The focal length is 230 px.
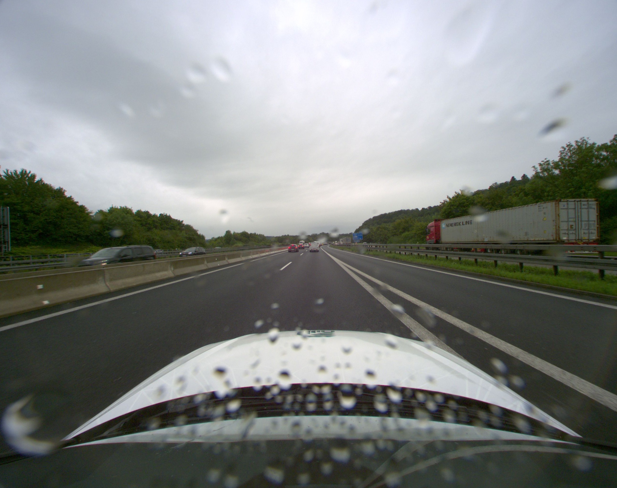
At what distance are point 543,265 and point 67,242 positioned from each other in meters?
64.9

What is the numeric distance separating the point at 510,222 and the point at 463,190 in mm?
26443

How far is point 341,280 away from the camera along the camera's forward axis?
9608mm

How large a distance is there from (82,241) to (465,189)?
71.8 meters

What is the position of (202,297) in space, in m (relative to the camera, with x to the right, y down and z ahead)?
(-3.26, 1.60, 6.81)

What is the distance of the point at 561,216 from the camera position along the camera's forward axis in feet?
45.0

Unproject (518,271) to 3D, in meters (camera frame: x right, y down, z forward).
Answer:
(8.44, 1.18, 9.49)

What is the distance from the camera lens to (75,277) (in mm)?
6832

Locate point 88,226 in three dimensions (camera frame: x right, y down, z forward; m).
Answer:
(-46.59, -3.21, 47.87)

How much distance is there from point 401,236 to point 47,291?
6990 cm

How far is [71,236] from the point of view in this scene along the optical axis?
46.0m

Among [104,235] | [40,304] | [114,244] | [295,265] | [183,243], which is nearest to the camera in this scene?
[40,304]

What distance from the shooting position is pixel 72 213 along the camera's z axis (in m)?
43.1

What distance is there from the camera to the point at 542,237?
14.9 meters

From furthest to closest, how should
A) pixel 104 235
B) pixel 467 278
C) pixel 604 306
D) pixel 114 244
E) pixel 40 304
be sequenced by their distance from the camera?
1. pixel 114 244
2. pixel 104 235
3. pixel 467 278
4. pixel 40 304
5. pixel 604 306

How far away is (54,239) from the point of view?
4215 centimetres

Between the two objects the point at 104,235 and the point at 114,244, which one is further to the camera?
the point at 114,244

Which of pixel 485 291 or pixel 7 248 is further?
pixel 7 248

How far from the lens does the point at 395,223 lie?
78360mm

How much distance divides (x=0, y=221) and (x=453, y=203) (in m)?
64.4

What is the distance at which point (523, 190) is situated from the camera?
4608 cm

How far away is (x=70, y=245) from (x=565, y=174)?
8526 centimetres

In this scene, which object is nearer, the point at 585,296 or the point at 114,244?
the point at 585,296
